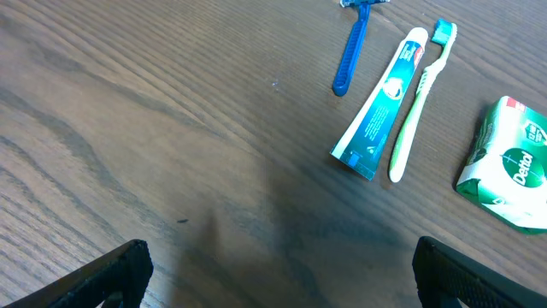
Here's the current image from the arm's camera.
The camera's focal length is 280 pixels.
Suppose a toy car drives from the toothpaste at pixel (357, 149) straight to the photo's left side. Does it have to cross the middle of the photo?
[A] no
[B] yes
[B]

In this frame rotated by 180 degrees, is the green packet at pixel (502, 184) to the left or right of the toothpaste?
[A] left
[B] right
[A]

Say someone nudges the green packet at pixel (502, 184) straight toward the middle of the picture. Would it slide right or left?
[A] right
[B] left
[B]

